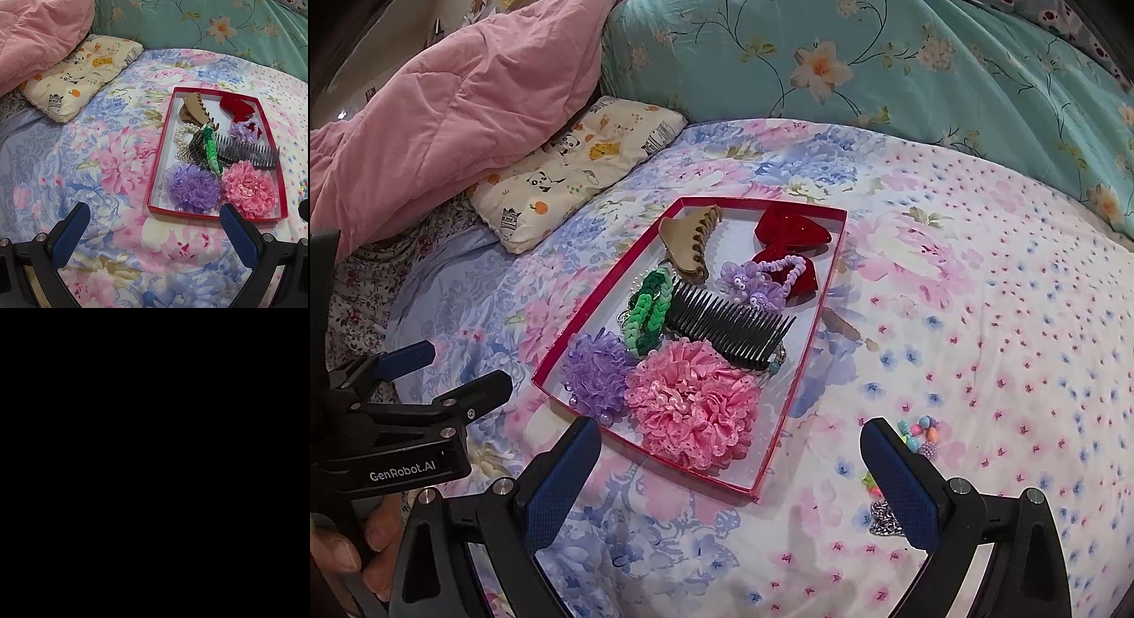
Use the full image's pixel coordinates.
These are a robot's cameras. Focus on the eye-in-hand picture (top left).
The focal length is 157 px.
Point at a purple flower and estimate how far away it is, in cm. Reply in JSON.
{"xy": [191, 190], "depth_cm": 19.9}
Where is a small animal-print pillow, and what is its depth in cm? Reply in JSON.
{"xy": [81, 74], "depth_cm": 39.7}
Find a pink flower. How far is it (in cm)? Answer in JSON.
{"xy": [249, 192], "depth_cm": 18.2}
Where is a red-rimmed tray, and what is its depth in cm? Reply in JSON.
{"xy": [268, 130], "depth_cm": 25.0}
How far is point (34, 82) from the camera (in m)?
0.296
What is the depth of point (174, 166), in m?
0.218
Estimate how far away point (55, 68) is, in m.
0.352
